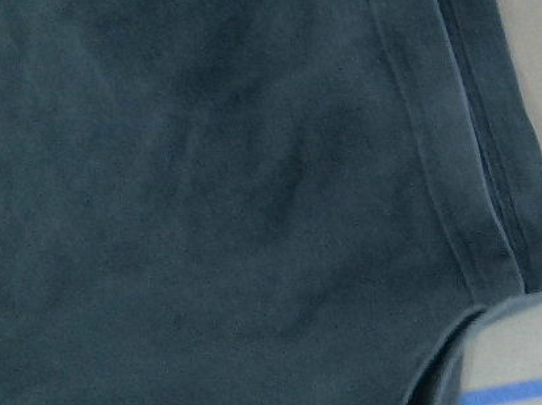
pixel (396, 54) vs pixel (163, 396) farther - Pixel (163, 396)
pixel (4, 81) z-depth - 294 mm
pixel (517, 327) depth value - 246 mm
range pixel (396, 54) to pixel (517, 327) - 124 mm
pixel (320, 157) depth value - 255 mm
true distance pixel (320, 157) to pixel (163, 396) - 135 mm
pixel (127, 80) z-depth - 271 mm
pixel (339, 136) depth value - 251 mm
